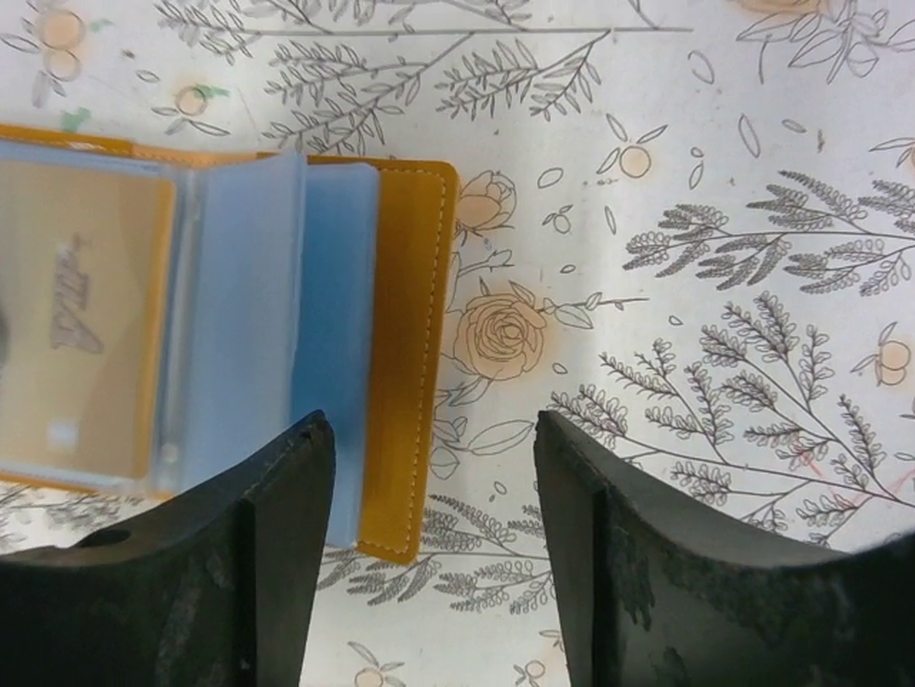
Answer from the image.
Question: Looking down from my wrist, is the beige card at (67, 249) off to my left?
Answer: yes

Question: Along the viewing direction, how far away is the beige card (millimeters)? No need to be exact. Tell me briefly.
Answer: Somewhere near 174 millimetres.

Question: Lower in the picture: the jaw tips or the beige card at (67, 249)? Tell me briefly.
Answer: In the picture, the jaw tips appear lower than the beige card at (67, 249).

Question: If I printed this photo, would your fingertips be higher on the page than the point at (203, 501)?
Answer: Yes.

